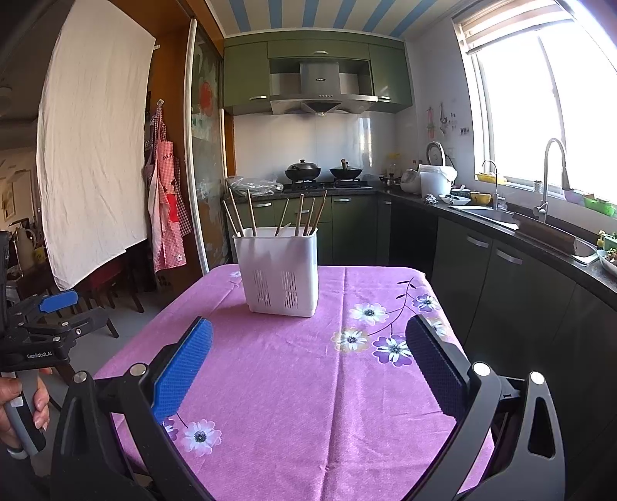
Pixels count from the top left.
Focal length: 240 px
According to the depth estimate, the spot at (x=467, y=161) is 4.4 ft from the camera.
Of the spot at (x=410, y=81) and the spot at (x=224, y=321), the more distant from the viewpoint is the spot at (x=410, y=81).
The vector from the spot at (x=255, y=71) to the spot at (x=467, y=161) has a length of 6.2 ft.
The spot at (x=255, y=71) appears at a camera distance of 5.2 ft.
